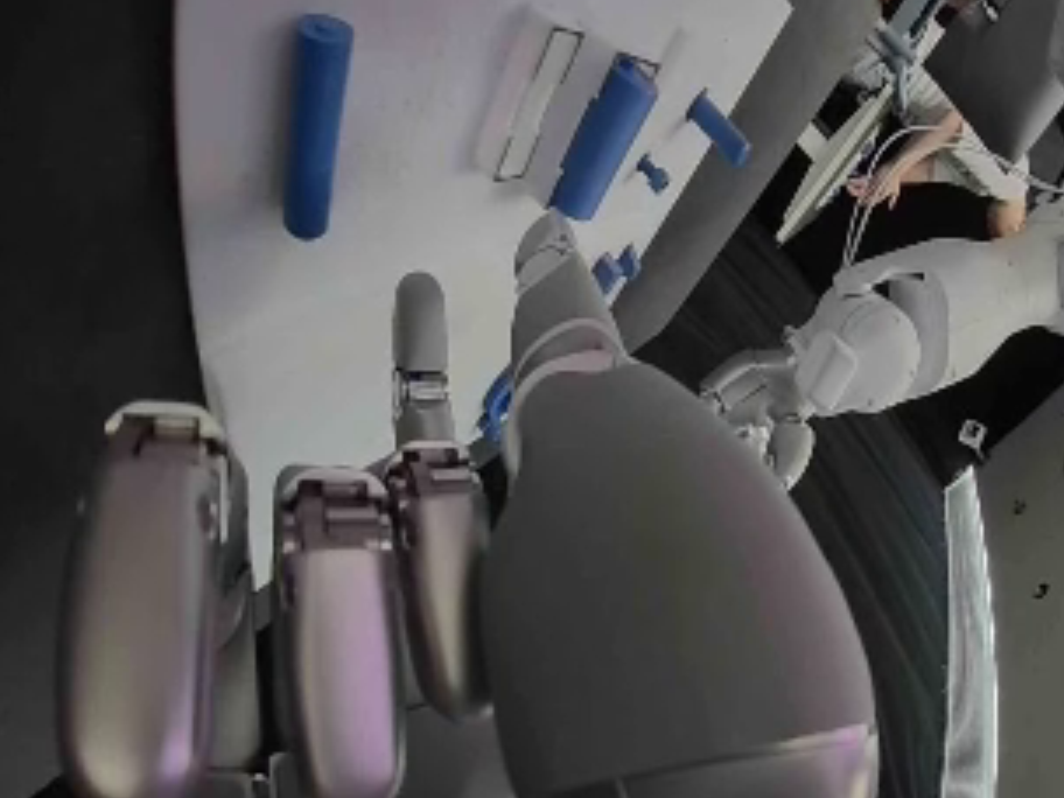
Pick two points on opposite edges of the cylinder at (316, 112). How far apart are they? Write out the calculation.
Actual span ≈ 5.0 cm
Edge pixels: (307, 240), (324, 17)
Apparent span = sqrt((324 - 307)^2 + (240 - 17)^2) = 224 px
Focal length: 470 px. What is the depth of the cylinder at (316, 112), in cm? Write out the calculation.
Distance = focal length * actual span / apparent span = 470 * 5.0 / 224 = 10.5 cm
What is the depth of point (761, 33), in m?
0.260
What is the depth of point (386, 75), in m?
0.122
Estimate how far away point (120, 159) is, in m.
0.085
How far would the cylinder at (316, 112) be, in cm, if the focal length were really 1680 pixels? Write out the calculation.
Distance = focal length * actual span / apparent span = 1680 * 5.0 / 224 = 37.5 cm
